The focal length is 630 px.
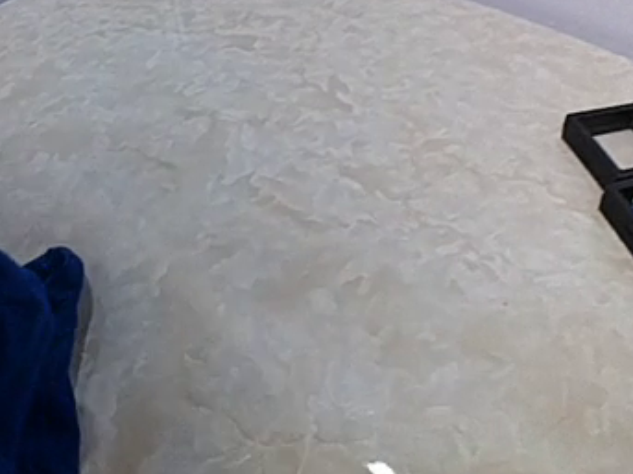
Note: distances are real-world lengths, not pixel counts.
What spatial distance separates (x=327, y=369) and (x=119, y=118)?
26.6 cm

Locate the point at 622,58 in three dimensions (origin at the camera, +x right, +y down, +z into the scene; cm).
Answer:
(27.2, -15.5, 49.5)

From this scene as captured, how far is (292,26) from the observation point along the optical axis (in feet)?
1.772

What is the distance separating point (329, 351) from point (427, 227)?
102mm

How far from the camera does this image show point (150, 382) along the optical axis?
302mm

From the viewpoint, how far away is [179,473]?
0.269 metres

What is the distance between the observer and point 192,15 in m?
0.570

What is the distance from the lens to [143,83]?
48.9 centimetres

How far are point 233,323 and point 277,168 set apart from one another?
12.3cm

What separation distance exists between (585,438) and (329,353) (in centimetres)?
13.4

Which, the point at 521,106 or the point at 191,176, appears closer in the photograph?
the point at 191,176

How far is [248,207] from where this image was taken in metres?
0.385

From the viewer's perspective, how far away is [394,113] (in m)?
0.446

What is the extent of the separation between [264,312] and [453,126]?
200mm

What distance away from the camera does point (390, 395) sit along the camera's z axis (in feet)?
0.965

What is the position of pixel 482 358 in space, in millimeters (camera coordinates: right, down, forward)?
(84, 61, 306)

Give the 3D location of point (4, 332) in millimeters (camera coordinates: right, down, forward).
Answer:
(-148, 47, 272)

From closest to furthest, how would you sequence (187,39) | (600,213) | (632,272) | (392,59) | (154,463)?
1. (154,463)
2. (632,272)
3. (600,213)
4. (392,59)
5. (187,39)

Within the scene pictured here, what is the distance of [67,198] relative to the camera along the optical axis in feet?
1.304

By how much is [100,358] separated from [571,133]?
0.333 metres

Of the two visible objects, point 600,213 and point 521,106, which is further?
point 521,106

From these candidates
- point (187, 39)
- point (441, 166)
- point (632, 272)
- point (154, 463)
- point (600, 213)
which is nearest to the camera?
point (154, 463)

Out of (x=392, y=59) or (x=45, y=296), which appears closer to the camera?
(x=45, y=296)
